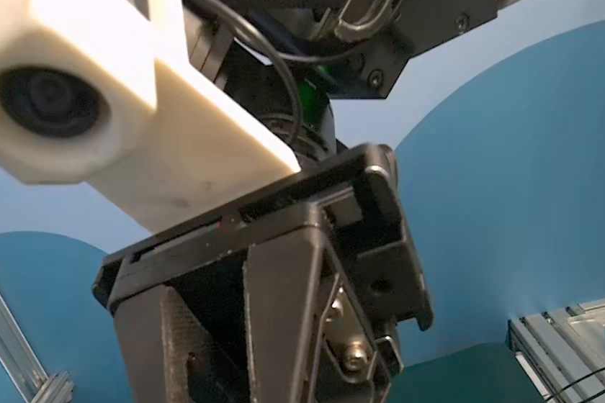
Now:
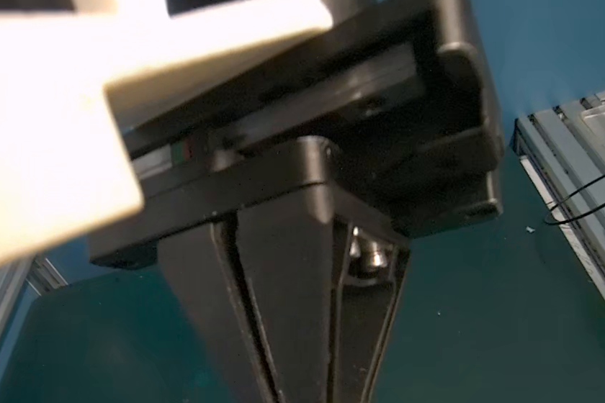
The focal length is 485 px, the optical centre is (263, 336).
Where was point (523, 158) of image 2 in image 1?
[518, 354]
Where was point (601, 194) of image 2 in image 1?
[591, 388]
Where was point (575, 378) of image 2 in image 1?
out of view
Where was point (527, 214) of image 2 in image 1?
out of view
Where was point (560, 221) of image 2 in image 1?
out of view
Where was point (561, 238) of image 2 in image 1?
out of view
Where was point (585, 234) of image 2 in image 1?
out of view
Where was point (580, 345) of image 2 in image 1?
out of view
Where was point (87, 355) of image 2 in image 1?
out of view
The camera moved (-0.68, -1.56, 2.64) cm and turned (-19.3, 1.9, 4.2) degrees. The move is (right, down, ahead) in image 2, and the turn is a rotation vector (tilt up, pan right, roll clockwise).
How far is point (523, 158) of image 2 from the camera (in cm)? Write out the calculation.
Same point in image 1: (518, 354)
Lens distortion: small, but non-square pixels can throw off triangulation
Depth by eye ~ 57.4 cm
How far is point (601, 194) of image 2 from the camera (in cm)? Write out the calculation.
Same point in image 1: (591, 388)
Lens distortion: small, but non-square pixels can throw off triangulation
Depth by eye ~ 50.1 cm
